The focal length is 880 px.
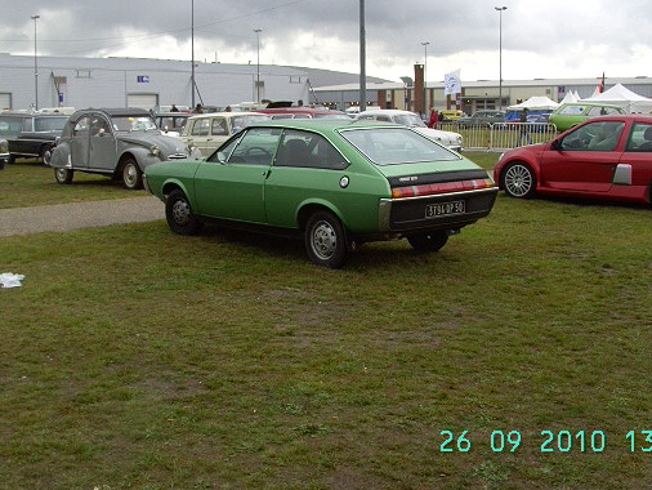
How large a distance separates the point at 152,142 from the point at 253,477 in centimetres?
1535

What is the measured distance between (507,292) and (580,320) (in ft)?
3.69

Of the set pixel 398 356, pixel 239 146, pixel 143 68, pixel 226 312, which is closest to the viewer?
pixel 398 356

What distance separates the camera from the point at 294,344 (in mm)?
6451

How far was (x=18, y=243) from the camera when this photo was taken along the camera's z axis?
37.2 feet

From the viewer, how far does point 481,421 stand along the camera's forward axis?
4.90 metres

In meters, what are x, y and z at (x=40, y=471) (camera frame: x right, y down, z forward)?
(-1.39, 1.10, 4.29)

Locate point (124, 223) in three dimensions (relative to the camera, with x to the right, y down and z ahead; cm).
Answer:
(-301, -32, 1311)

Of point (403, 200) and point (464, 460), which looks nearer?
point (464, 460)

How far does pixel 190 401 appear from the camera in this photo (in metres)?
5.25

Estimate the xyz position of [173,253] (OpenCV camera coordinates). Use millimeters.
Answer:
(-1791, 98, 10299)

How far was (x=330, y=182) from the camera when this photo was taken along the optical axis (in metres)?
8.97

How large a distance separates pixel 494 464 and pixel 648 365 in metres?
2.04

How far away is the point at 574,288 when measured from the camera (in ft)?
27.1

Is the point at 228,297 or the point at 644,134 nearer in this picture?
the point at 228,297

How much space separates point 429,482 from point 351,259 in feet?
18.4

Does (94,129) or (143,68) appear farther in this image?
(143,68)

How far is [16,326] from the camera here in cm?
698

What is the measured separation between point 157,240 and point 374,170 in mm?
3712

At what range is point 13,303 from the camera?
781 cm

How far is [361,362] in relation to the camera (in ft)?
19.6

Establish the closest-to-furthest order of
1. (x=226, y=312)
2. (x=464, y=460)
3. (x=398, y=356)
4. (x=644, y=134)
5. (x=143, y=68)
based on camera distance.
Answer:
(x=464, y=460), (x=398, y=356), (x=226, y=312), (x=644, y=134), (x=143, y=68)

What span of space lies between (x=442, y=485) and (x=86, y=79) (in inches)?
2831
